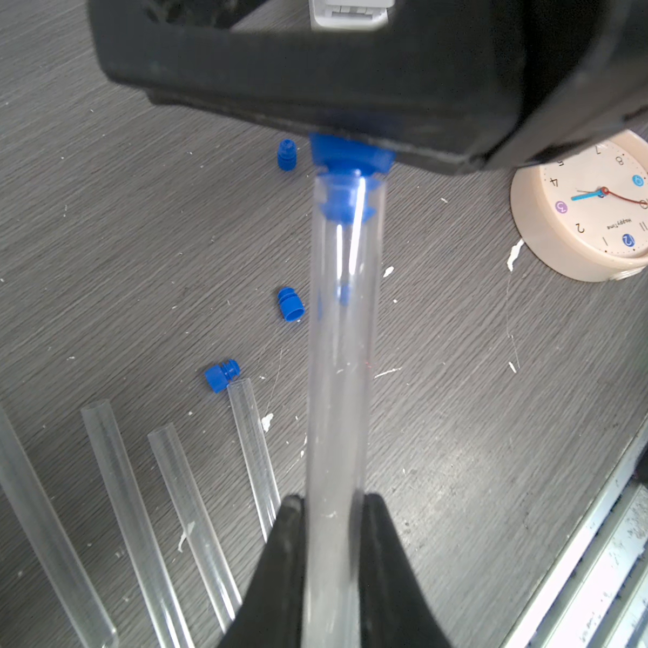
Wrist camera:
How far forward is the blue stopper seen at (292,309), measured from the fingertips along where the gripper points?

0.166 meters

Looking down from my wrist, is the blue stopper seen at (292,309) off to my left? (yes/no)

yes

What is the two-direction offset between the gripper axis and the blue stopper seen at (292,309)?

0.020 meters to the left and 0.024 meters down

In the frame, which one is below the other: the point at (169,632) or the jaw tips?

the point at (169,632)

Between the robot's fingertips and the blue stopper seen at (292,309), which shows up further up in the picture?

the blue stopper seen at (292,309)

